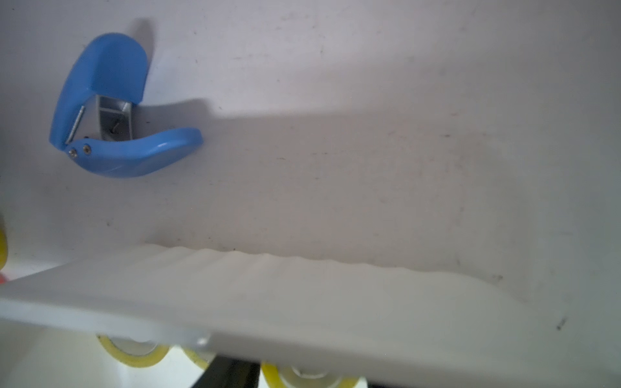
* **pixel (x=422, y=93) z-depth:** 9.0cm
* **pixel (x=329, y=240) depth:** 10.6cm
* **pixel (x=481, y=72) depth (from camera):** 8.6cm
